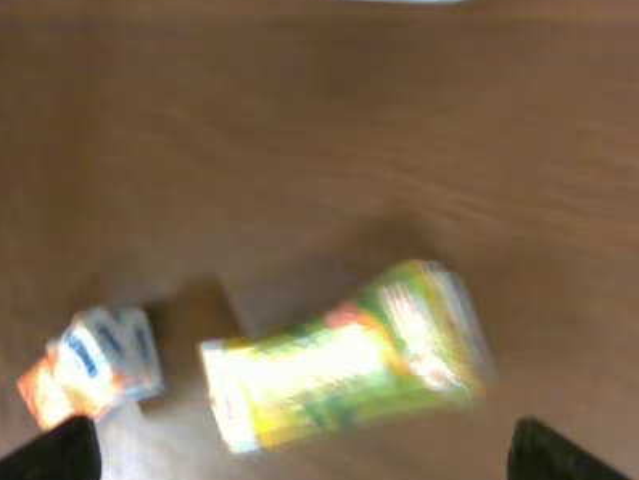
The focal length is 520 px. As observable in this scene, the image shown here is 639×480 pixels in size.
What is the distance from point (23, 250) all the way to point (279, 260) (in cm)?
24.4

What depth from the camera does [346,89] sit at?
11.97 inches

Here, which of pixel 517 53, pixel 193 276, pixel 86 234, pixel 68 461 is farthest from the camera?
pixel 86 234

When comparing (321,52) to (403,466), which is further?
(321,52)

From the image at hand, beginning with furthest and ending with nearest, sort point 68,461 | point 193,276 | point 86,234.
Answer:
point 86,234 → point 193,276 → point 68,461

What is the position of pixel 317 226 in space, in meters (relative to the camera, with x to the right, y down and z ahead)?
(-0.001, -0.008, 0.305)

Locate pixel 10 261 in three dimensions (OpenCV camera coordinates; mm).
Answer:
(-259, 18, 425)

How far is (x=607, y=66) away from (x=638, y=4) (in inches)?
1.18

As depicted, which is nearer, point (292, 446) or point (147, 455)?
point (292, 446)

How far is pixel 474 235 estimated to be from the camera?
0.872 feet

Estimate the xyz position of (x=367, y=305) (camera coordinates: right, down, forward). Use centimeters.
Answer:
(2.2, 3.0, 23.8)

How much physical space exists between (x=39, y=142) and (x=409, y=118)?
31.1cm

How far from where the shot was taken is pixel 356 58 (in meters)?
0.303

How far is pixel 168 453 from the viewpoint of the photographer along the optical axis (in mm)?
337

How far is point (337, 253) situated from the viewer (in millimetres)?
297

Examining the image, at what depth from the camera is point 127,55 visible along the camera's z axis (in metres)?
0.386

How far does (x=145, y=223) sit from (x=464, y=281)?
0.724 ft

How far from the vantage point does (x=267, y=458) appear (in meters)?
0.305

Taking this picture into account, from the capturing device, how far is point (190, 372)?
335 mm

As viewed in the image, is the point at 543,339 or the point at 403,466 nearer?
the point at 543,339

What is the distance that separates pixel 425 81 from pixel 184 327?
212mm

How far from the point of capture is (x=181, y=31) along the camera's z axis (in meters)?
0.364

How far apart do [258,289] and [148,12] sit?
0.734 ft
